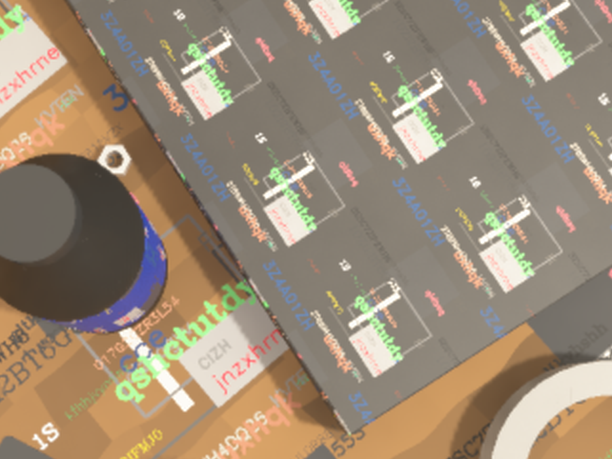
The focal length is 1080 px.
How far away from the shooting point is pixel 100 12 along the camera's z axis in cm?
46.2

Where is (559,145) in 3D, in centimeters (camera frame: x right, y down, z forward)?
(10.5, -3.5, 46.1)

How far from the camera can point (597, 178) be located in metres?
0.460

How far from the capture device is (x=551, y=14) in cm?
46.9

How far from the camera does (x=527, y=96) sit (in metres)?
0.464

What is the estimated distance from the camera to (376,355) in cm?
44.6

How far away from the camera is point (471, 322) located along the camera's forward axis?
17.69 inches

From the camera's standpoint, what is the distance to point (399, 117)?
46.1 cm

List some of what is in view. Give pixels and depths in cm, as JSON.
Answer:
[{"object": "bottle", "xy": [69, 244], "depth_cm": 32.7}, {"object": "box", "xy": [387, 80], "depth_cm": 46.3}]

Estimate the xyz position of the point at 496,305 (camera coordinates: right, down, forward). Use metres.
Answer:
(0.078, 0.031, 0.451)

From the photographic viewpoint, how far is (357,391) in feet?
1.455
